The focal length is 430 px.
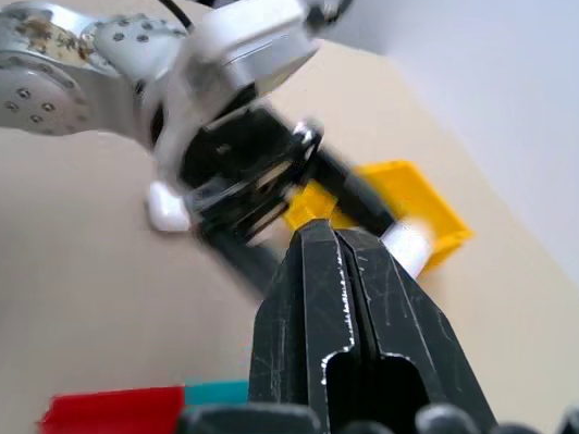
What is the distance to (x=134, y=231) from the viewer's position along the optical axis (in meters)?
0.359

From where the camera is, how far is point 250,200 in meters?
0.199

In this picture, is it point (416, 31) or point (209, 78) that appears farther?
point (416, 31)

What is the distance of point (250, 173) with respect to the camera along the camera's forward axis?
0.191 metres

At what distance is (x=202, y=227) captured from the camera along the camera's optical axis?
0.195m

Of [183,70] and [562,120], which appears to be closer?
[183,70]

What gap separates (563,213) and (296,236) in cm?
68.3

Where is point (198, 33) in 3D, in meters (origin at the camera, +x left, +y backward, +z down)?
(0.030, -0.143, -0.062)

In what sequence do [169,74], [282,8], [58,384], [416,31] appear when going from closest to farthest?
[282,8] → [169,74] → [58,384] → [416,31]

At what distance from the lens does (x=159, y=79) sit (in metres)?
0.210

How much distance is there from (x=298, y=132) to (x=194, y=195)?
2.29 inches

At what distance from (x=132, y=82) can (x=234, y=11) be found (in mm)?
98

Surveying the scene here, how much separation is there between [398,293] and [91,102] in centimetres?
22.6

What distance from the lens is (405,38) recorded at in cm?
87.3

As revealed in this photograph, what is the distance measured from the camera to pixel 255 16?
0.469 feet

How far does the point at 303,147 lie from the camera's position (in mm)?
205

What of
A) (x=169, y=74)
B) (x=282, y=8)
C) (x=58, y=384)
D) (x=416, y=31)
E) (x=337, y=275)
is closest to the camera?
(x=337, y=275)

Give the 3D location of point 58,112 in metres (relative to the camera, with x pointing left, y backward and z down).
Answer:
(0.128, -0.239, -0.058)

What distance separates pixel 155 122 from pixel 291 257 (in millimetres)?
167

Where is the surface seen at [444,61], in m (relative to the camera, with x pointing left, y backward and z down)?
(-0.293, -0.797, -0.294)

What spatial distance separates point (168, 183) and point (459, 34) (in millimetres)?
739

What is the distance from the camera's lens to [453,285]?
1.613ft

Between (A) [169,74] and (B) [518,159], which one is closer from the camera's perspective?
(A) [169,74]
